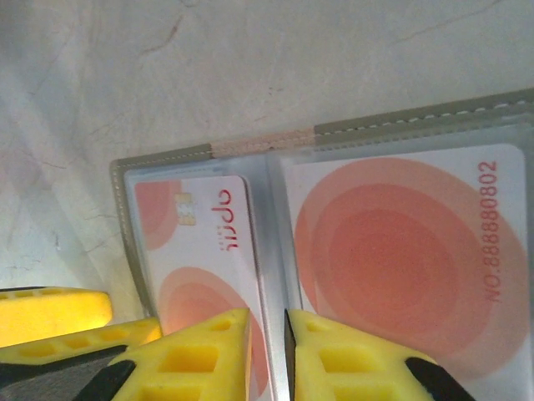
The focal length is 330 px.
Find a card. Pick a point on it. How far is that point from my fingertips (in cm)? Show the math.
Where the fingertips would meet: pixel (268, 325), depth ~ 9.3 cm
Card: pixel (410, 241), depth ~ 8.2 cm
Forward = object depth - fingertip depth = 8.2 - 9.3 = -1.1 cm
Right of the fingertips ~ 3.6 cm
Down from the fingertips ~ -2.5 cm
Distance = sqrt(forward**2 + right**2 + down**2) = sqrt((-1.1)**2 + 3.6**2 + (-2.5)**2) = 4.5 cm
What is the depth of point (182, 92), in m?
0.124
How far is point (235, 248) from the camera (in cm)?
11.0
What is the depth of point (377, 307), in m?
0.090
